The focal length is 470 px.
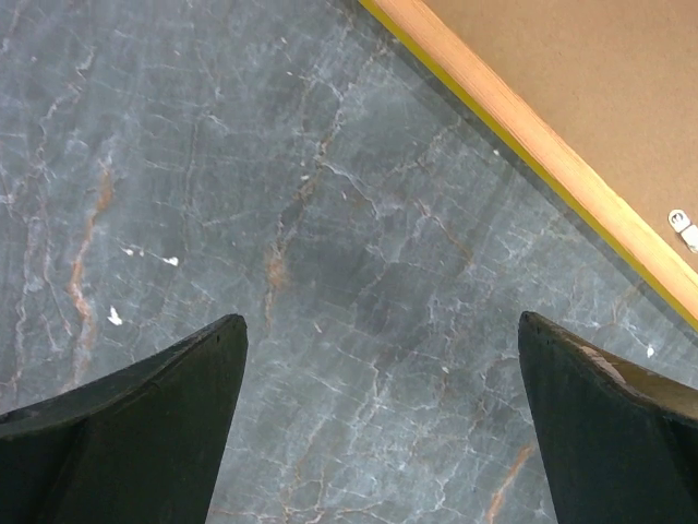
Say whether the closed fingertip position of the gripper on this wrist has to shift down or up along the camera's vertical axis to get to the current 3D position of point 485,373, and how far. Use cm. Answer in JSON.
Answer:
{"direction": "down", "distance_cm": 4.1}

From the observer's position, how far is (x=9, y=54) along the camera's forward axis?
0.831 feet

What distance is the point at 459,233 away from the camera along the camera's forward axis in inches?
9.29

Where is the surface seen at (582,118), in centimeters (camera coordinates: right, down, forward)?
(10.8, -6.6, 20.9)

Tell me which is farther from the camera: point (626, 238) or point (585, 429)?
point (626, 238)

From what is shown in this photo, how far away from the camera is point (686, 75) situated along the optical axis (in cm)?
20.0

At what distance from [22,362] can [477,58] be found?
29.5 cm

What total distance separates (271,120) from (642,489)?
217 mm

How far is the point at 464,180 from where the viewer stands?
23.1 cm

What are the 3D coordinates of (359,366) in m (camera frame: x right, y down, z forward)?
(0.006, 0.056, 0.255)

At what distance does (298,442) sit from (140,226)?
0.15 metres

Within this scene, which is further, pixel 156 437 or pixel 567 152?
pixel 567 152

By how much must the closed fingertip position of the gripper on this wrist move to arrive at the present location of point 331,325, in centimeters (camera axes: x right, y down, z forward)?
(-1.9, 1.5, 10.5)

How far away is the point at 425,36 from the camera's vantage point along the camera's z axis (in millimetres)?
205

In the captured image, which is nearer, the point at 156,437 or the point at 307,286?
the point at 156,437

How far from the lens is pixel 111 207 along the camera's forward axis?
25.9 centimetres

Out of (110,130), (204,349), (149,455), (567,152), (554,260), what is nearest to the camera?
(149,455)

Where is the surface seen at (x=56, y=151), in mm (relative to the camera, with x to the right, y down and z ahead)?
(-153, -58, 258)

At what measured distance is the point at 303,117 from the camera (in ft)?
0.78

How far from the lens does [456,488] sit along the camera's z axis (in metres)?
0.26

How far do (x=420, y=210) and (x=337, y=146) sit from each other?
0.05 meters

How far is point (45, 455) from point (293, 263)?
0.619 feet

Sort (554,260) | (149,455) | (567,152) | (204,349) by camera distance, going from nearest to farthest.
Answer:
(149,455) < (204,349) < (567,152) < (554,260)

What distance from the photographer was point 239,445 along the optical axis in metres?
0.27

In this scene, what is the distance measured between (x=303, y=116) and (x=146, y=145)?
0.275 ft

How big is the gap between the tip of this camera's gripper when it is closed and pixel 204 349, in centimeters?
5.5

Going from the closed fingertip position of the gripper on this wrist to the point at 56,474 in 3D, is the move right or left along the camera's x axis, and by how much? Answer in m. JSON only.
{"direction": "left", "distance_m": 0.049}
